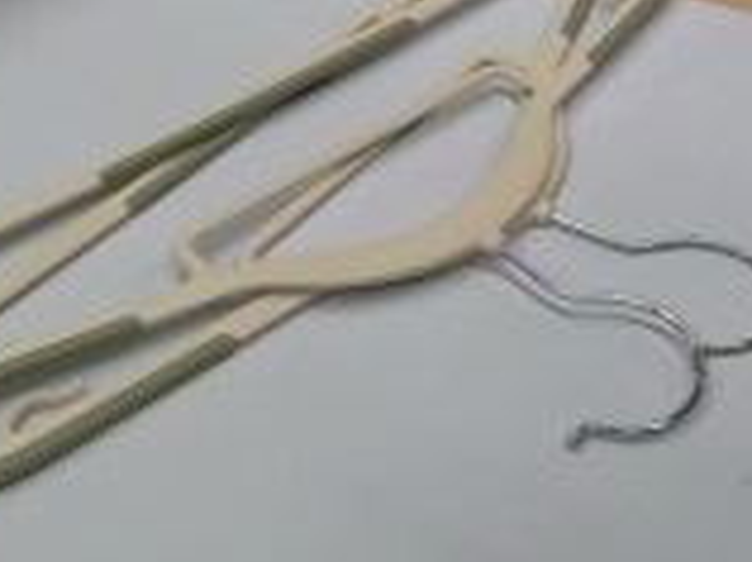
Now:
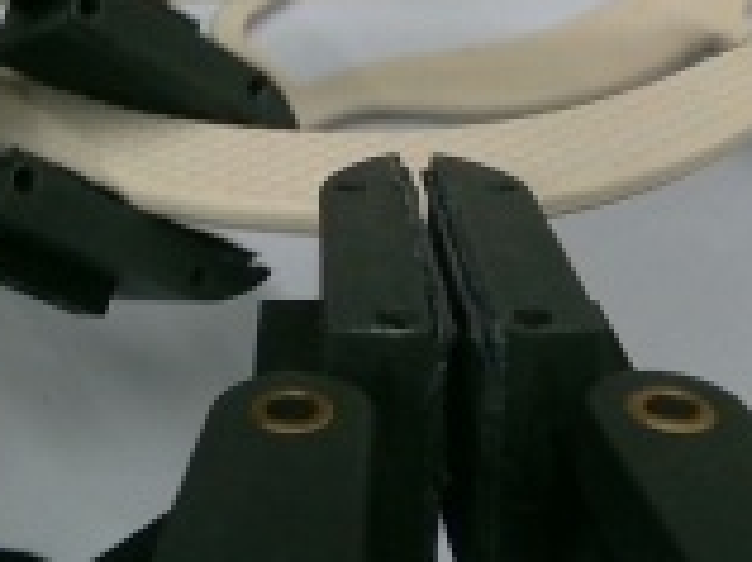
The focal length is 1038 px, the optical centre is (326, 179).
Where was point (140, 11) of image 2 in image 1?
moved
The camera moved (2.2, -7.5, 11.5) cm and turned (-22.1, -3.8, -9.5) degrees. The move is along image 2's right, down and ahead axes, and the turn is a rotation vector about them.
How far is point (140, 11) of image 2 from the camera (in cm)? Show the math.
Match in image 1: it moved, so can't triangulate
Depth by eye ≈ 13.4 cm
